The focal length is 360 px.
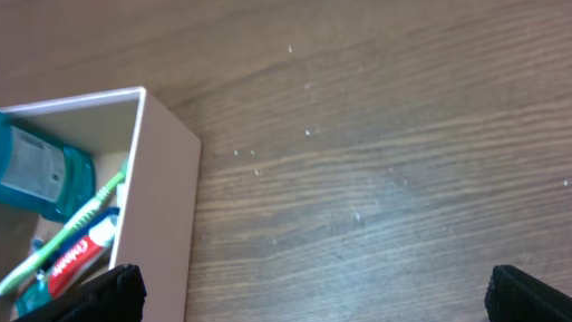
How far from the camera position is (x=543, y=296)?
70 mm

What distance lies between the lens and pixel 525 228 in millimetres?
279

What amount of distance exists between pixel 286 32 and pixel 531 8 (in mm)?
263

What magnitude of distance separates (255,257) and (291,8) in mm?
295

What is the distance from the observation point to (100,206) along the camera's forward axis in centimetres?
38.9

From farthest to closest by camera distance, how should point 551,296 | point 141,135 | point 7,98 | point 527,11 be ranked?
point 7,98, point 527,11, point 141,135, point 551,296

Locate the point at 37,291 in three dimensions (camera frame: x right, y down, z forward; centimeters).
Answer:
(-22.6, 11.9, 34.6)

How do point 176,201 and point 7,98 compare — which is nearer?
point 176,201

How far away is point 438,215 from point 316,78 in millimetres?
188

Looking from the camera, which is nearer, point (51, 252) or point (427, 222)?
point (427, 222)

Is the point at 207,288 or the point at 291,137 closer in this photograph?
the point at 207,288

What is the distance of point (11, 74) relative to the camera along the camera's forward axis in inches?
20.69

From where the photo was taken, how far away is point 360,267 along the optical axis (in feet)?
0.991

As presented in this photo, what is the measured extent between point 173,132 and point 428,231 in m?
0.242

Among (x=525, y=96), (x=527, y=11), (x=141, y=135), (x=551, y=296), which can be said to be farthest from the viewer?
(x=527, y=11)

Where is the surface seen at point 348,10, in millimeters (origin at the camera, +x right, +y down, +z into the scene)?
(73, -175, 412)

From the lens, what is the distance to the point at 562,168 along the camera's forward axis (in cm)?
28.8

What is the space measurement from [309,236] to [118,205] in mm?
199

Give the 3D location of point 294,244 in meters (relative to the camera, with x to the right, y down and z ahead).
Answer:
(0.009, 0.075, 0.325)

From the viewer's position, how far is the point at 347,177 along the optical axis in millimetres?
336

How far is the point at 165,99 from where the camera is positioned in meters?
0.431

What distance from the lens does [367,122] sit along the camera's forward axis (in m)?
0.352

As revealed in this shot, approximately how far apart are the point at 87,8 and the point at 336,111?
1.380 ft
